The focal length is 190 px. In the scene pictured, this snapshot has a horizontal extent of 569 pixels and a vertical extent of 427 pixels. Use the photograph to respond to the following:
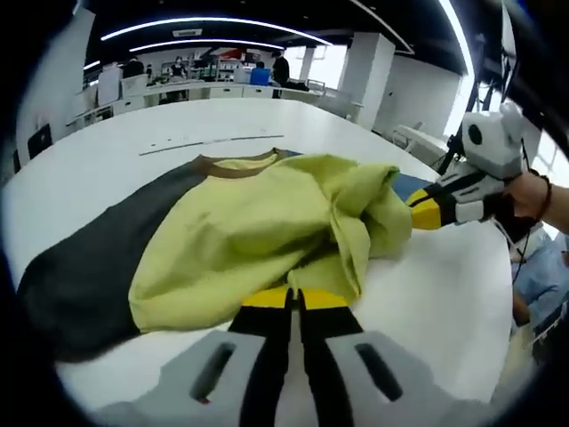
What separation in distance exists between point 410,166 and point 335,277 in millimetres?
423

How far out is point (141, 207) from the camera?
0.474 feet

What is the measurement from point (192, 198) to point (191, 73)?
5847 millimetres

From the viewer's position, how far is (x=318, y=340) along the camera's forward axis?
63 millimetres

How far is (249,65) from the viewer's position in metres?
3.885

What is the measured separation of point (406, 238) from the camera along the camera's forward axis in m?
0.153

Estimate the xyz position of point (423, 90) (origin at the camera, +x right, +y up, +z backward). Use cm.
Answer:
(301.1, 277.2, -285.4)

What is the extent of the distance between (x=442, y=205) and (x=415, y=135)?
205.6 cm

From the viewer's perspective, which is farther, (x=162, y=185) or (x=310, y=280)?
(x=162, y=185)

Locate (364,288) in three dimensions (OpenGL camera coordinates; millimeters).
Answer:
(57, -61, -131)

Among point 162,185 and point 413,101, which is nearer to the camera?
point 162,185

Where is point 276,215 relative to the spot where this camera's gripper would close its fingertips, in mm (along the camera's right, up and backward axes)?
(-9, 47, -5)

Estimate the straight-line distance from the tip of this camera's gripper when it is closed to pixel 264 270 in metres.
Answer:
0.020

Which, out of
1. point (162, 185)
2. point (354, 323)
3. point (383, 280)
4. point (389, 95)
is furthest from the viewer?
point (389, 95)

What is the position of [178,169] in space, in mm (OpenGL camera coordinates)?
(-146, 52, -202)

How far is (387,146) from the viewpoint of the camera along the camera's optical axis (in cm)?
50.0

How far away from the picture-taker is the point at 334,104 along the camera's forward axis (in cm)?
243.3

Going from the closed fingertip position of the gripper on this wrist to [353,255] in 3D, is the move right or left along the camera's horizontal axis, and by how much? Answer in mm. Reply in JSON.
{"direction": "right", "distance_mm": 43}

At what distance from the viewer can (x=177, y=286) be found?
0.327ft

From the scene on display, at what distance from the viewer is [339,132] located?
1.577 ft

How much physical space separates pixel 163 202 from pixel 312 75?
237.98 inches

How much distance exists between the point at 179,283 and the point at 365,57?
4.610 metres

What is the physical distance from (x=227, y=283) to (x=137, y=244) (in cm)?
9.2

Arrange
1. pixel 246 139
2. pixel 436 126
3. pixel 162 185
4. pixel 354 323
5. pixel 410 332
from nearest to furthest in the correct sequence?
pixel 354 323 → pixel 410 332 → pixel 162 185 → pixel 246 139 → pixel 436 126

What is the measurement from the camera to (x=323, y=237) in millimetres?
139

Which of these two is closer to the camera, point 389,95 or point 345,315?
point 345,315

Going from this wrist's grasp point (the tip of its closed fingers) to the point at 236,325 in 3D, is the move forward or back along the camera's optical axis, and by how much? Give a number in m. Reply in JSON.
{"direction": "back", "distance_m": 0.051}
